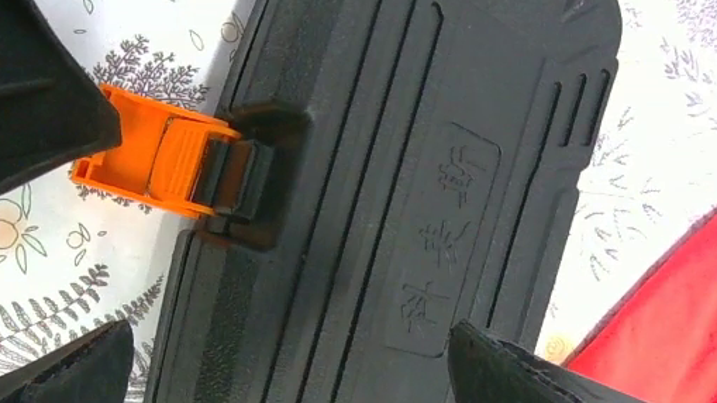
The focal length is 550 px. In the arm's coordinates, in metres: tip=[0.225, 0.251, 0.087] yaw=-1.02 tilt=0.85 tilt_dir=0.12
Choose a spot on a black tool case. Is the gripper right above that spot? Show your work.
Black tool case: pixel (421, 75)
Where the gripper would land: (266, 323)
Offset right in the picture ~ 0.054 m
Offset up in the picture ~ 0.076 m
Picture right, in the arm's axes = (cos(yaw), sin(yaw)) = (cos(-1.02), sin(-1.02)) = (0.523, -0.852)
Picture up, in the arm's axes = (-sin(yaw), cos(yaw)) = (0.852, 0.523)
Move = offset right * picture right + offset up * picture up = 0.054 * (0.523, -0.852) + 0.076 * (0.852, 0.523) = (0.093, -0.006) m
New position = tip + move = (0.225, 0.251) + (0.093, -0.006) = (0.318, 0.245) m
Length of the move = sqrt(0.093**2 + (-0.006)**2) = 0.093 m
Lined up (within 0.02 m)? 0.093 >= 0.02, so no
